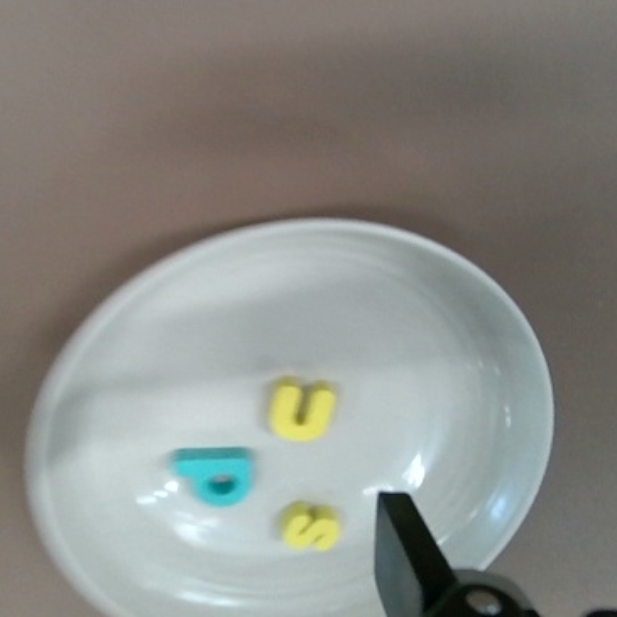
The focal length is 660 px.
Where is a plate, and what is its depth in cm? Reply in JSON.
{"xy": [129, 369], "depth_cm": 24.5}
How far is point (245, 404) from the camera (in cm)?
25.9
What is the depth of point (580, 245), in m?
0.25
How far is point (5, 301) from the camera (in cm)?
23.9
